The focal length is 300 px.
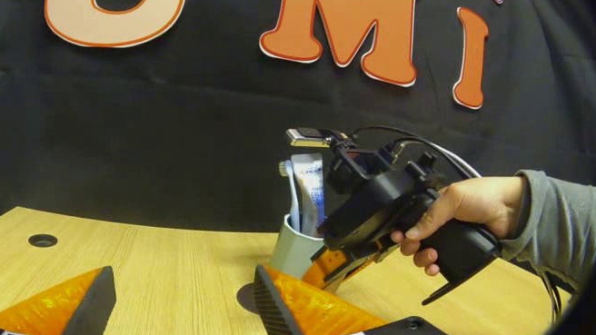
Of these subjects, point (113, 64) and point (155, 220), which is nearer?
point (113, 64)

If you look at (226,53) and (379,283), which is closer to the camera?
(226,53)

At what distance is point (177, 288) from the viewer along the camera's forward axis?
0.381 m

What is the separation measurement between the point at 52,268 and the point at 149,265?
0.164 meters

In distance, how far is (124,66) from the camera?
399 millimetres

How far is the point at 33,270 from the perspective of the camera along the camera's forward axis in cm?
27.2

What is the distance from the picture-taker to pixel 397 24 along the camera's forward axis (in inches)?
21.43

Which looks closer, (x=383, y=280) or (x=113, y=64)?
(x=113, y=64)

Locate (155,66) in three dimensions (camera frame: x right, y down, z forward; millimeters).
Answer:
(-229, -196, 418)

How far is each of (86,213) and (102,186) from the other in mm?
92

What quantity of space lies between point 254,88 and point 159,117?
0.181 m

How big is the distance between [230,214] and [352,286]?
306 mm

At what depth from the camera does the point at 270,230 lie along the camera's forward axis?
0.650 m

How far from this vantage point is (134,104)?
0.433m

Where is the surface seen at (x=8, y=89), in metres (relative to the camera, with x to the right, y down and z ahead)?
(-0.519, -0.167, 0.318)

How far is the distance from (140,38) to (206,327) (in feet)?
1.678

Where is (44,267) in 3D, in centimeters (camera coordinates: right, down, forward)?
(-36.0, 19.1, 29.3)

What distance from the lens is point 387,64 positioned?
571 mm

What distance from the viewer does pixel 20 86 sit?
0.329m

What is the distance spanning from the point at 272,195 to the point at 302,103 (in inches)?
8.69

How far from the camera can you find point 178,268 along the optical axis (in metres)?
0.436
